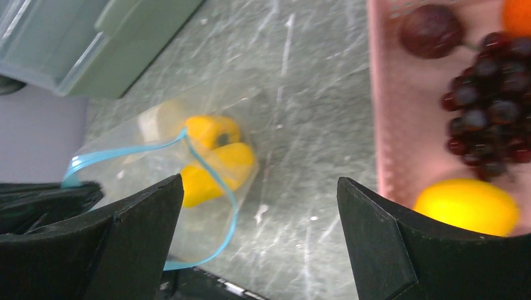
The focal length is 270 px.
In this image, the orange at pixel (516, 15) sits on the gripper's right.
From the viewpoint of this photo, the orange at pixel (516, 15) is 0.250 m away.
